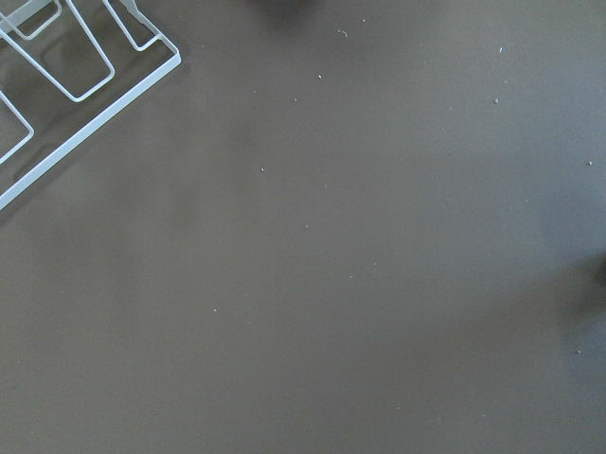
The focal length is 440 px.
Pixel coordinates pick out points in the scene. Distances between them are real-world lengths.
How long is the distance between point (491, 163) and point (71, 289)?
0.400 m

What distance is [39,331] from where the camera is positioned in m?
0.357

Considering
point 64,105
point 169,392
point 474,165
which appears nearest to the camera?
point 169,392

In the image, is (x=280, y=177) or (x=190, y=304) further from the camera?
(x=280, y=177)

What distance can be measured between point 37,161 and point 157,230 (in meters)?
0.121

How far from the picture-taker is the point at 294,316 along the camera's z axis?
0.382m

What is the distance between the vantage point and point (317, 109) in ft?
1.381

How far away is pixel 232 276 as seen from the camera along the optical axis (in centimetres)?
38.2

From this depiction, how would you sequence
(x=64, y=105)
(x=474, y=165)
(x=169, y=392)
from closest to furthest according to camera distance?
(x=169, y=392)
(x=64, y=105)
(x=474, y=165)

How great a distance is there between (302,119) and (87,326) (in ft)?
0.857

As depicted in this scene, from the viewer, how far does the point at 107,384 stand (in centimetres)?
35.5

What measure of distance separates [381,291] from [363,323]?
0.108 ft

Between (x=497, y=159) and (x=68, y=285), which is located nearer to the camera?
(x=68, y=285)

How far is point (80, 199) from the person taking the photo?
38.1 cm

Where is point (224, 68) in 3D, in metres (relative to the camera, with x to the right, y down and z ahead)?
(-0.075, -0.153, 0.418)

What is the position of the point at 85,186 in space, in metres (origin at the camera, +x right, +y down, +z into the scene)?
(-0.189, -0.037, 0.383)

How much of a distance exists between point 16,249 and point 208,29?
0.862 ft

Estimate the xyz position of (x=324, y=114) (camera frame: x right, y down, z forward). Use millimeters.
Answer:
(20, -110, 421)

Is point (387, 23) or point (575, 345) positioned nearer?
point (575, 345)

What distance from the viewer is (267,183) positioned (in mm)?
402

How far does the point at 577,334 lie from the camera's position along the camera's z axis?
0.408 metres

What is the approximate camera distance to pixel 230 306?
377 millimetres

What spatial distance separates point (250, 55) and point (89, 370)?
1.032ft
